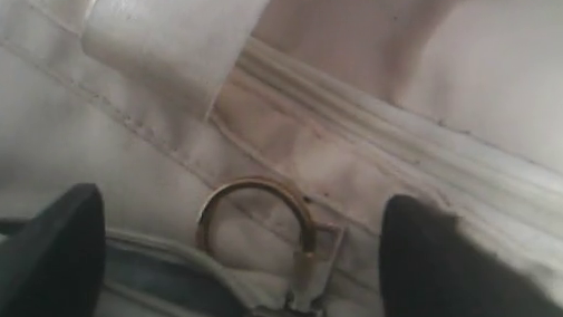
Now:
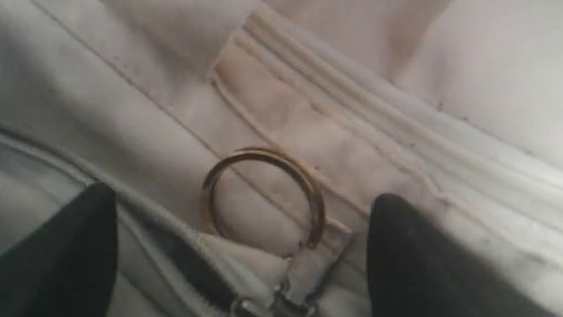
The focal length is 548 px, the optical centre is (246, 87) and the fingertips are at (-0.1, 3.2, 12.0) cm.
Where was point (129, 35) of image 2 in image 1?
[129, 87]
